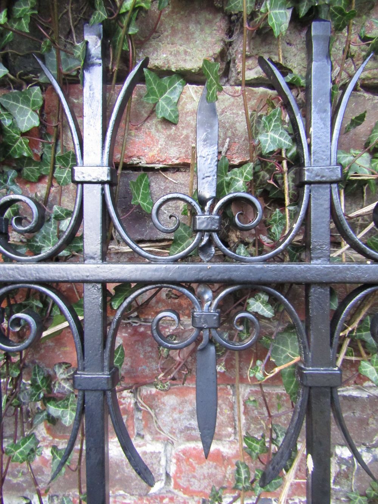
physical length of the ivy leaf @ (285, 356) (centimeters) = 7.9
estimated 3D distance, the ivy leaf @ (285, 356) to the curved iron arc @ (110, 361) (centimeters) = 19.5
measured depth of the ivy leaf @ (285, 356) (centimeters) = 45.8
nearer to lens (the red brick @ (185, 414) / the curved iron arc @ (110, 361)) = curved iron arc
